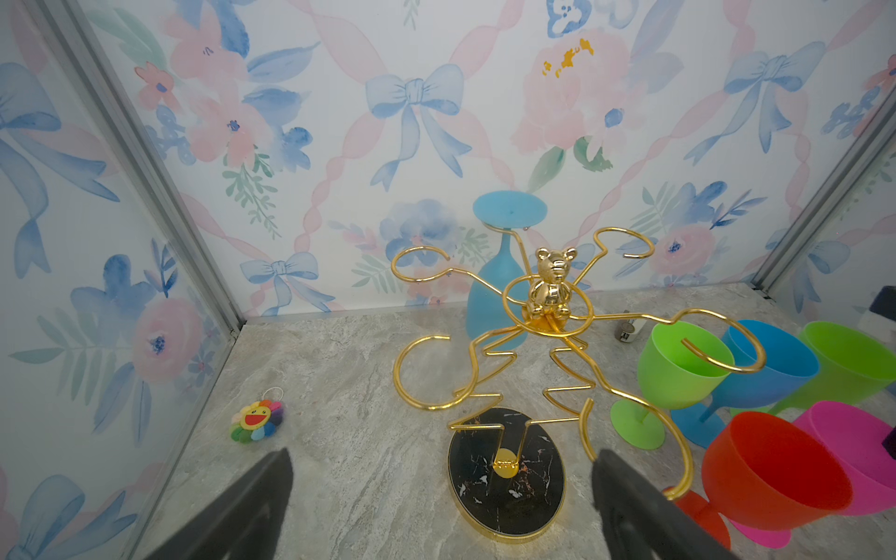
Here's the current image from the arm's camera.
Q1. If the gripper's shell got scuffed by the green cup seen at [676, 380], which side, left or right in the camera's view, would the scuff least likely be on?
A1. left

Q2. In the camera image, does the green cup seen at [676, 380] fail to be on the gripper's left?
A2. yes

